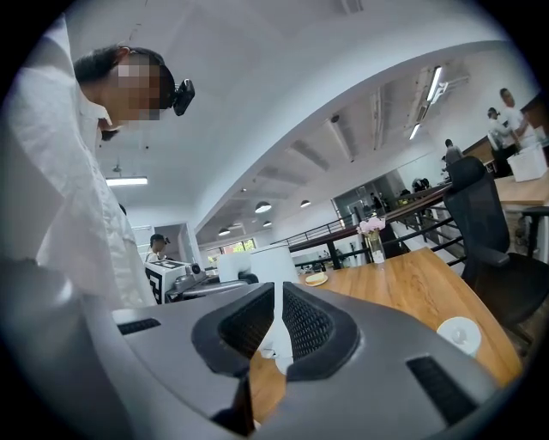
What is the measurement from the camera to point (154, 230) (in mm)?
2608

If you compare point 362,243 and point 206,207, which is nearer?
point 206,207

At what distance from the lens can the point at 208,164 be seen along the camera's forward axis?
2561 mm

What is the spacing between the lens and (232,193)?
224.3 centimetres

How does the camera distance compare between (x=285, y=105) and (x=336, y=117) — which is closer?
(x=285, y=105)

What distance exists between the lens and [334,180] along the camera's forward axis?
5.895 metres

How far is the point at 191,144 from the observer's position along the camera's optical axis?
8.047 feet

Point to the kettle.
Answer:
(262, 266)

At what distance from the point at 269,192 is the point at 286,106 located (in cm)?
488.8

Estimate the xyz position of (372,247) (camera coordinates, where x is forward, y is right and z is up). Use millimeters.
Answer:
(628, 550, -167)

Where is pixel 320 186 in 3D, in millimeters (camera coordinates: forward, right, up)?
(6319, 2270, 1612)

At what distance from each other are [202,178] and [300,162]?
3546 mm

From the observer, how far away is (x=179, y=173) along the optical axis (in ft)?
9.961

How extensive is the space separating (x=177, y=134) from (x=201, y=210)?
1.804m

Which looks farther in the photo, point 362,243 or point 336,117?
point 362,243

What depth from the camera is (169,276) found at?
167 millimetres

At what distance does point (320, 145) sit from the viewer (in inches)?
164.62

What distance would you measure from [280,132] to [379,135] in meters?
4.730
